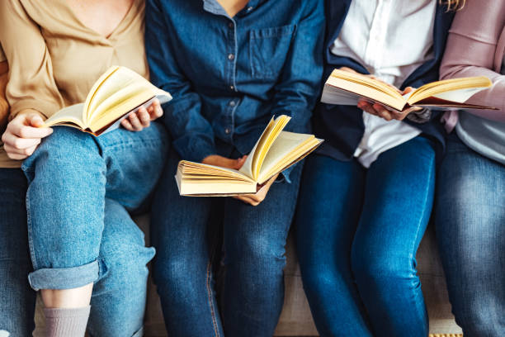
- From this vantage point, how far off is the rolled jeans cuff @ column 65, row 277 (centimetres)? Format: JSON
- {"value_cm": 111.9}
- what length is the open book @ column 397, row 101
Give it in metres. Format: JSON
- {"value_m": 0.305}
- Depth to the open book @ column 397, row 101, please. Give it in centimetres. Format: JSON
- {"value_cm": 115.9}
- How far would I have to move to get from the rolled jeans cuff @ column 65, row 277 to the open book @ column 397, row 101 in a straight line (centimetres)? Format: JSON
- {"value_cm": 67.7}
